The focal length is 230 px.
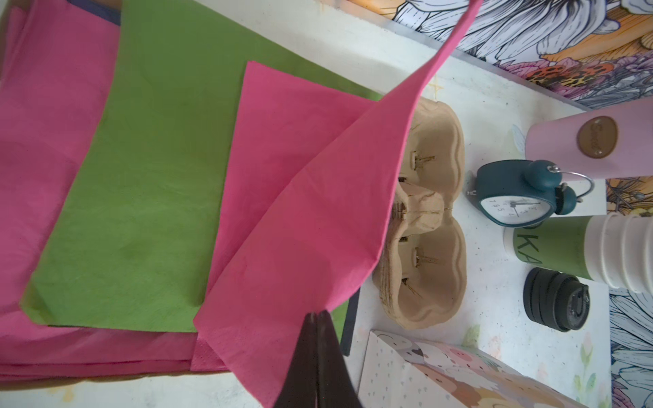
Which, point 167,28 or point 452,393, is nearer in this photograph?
point 167,28

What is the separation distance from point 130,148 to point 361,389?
0.308m

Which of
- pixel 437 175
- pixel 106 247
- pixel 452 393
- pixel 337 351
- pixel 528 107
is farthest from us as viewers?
pixel 528 107

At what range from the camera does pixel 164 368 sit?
142 mm

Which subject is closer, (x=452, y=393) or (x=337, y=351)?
(x=337, y=351)

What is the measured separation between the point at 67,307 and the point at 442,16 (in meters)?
0.463

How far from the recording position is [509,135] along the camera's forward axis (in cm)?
39.4

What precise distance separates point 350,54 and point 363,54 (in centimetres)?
1.9

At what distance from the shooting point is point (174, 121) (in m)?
0.150

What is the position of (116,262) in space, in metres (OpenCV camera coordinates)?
(-0.123, 0.038, 0.140)

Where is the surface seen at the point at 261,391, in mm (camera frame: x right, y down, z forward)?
(-25, 82, 103)

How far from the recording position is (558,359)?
0.437m

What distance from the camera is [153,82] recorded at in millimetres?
145

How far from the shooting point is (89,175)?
0.138m

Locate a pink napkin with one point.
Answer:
(317, 213)

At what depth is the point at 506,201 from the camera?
303mm

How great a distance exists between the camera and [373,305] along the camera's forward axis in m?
0.272

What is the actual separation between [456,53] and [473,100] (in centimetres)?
7.7
